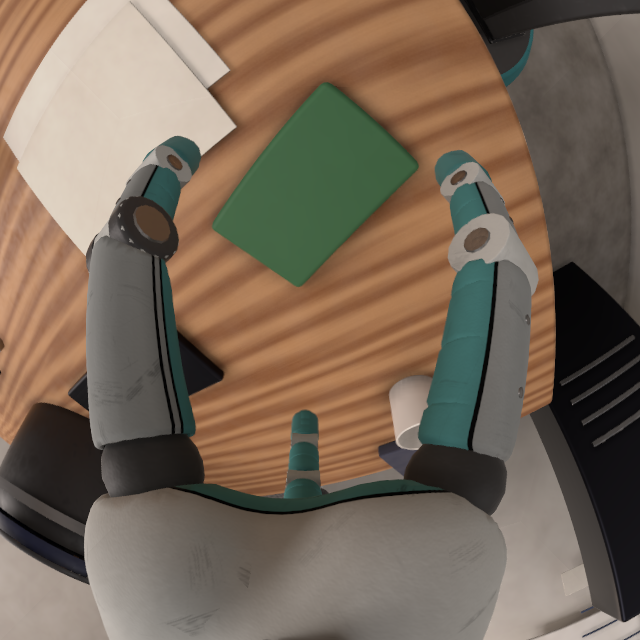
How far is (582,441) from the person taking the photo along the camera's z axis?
64.4 cm

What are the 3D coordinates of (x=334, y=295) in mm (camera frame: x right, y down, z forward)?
(18, -31, 375)

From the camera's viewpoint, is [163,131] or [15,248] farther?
[15,248]

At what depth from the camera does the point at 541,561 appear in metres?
0.86

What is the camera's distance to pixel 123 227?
49 millimetres

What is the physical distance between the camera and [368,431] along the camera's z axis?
578mm

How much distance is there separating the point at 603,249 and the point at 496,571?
1861 mm

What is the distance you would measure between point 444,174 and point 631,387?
1202 mm

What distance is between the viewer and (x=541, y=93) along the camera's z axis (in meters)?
0.67

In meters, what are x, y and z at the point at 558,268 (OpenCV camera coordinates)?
(1.197, -0.259, 1.143)

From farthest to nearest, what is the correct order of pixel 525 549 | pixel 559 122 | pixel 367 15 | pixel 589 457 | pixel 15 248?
pixel 525 549, pixel 559 122, pixel 589 457, pixel 15 248, pixel 367 15

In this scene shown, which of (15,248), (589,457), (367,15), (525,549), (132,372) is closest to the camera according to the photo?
(132,372)

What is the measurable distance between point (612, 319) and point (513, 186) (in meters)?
1.11

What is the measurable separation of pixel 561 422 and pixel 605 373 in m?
0.27

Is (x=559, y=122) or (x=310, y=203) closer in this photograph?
(x=310, y=203)

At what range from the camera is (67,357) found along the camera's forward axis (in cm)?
46.3

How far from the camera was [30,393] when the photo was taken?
57.8cm

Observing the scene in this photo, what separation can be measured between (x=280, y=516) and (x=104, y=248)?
0.194ft

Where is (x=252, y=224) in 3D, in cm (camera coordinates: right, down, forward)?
(-7.2, -10.2, 30.1)

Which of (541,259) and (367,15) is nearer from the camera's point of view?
(367,15)

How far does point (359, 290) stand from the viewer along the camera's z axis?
14.59 inches

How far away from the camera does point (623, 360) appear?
682 mm

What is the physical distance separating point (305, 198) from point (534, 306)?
37.7 cm
